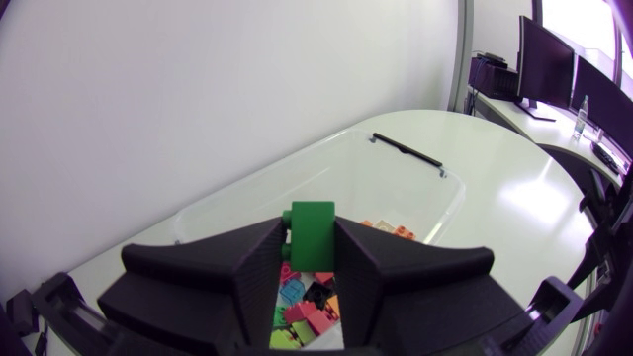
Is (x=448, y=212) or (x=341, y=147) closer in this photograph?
(x=448, y=212)

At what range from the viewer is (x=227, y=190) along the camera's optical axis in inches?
9.02

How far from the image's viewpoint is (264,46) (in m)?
0.44

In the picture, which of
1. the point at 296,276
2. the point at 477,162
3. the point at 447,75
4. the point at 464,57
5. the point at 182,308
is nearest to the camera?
the point at 182,308

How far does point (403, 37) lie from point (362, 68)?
0.30m

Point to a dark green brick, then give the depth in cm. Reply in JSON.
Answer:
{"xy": [312, 226], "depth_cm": 9.3}

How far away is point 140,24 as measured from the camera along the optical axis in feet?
0.83

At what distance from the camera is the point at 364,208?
1.175 feet

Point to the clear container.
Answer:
(415,188)

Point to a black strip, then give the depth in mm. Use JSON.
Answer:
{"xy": [407, 151], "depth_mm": 259}

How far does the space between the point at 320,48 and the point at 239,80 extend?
23.7 cm

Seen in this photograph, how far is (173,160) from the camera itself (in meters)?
0.41

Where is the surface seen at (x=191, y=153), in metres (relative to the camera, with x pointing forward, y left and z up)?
(0.435, 0.248, 0.016)

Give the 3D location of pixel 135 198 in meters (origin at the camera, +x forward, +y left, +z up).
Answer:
(0.374, 0.370, -0.080)

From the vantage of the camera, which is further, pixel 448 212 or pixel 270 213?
pixel 270 213

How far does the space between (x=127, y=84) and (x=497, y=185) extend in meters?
0.85

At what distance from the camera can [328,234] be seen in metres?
0.09

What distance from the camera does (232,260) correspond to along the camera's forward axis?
4.5 cm

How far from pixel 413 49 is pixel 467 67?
256mm

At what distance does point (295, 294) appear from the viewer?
26.5cm
